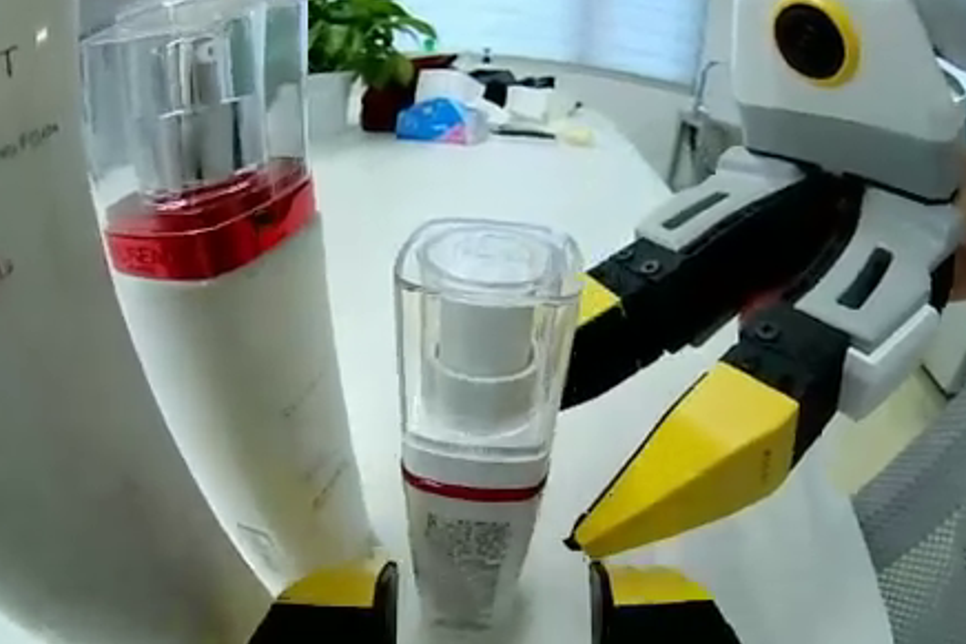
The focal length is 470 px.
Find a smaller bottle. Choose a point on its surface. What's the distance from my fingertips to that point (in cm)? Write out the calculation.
Where the fingertips would meet: pixel (468, 544), depth: about 12.4 cm
Smaller bottle: pixel (488, 291), depth: about 6.8 cm
Forward = object depth - fingertip depth = 6.8 - 12.4 = -5.6 cm
Right of the fingertips: about 0.4 cm
Down from the fingertips: about -6.1 cm
Distance = sqrt(forward^2 + right^2 + down^2) = sqrt((-5.6)^2 + 0.4^2 + (-6.1)^2) = 8.3 cm
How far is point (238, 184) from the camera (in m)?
0.068
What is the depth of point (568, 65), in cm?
170.9
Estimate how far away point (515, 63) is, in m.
1.732
